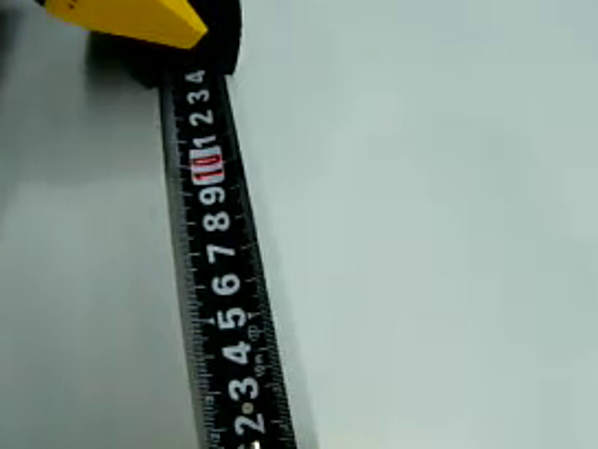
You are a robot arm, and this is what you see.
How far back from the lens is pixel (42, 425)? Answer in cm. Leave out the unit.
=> 12.3
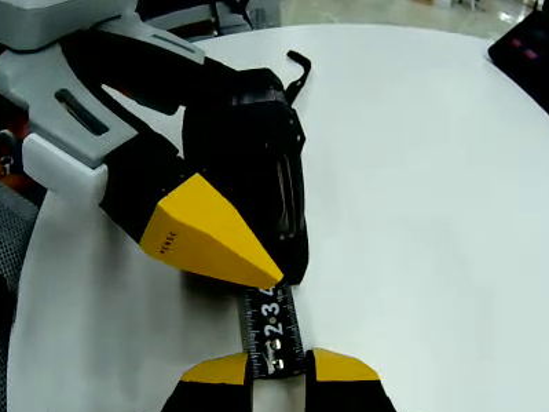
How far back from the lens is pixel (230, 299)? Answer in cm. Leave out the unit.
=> 14.8
